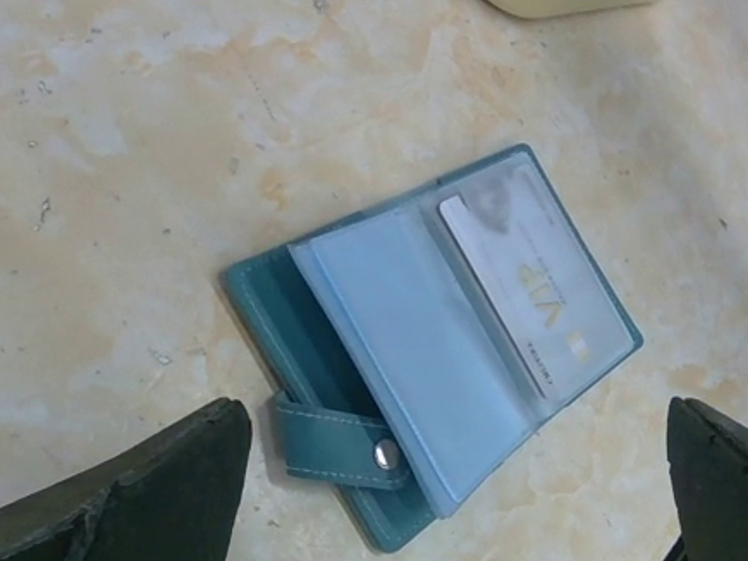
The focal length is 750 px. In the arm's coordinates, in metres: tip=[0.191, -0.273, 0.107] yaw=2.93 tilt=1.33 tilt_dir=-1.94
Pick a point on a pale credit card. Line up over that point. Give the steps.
Pale credit card: pixel (504, 219)
Going straight down, the gripper lands at: (280, 495)
Error right in the picture ~ 0.075 m
Error up in the picture ~ 0.113 m
Picture right, in the arm's axes = (cos(yaw), sin(yaw)) = (cos(2.93), sin(2.93)) = (-0.978, 0.210)
Picture up, in the arm's axes = (-sin(yaw), cos(yaw)) = (-0.210, -0.978)
Move = error right * picture right + error up * picture up = 0.075 * (-0.978, 0.210) + 0.113 * (-0.210, -0.978) = (-0.097, -0.095) m
New position = tip + move = (0.191, -0.273) + (-0.097, -0.095) = (0.094, -0.368) m
Distance to move = sqrt((-0.097)**2 + (-0.095)**2) = 0.136 m
Already lined up (within 0.02 m)? 0.136 >= 0.02, so no
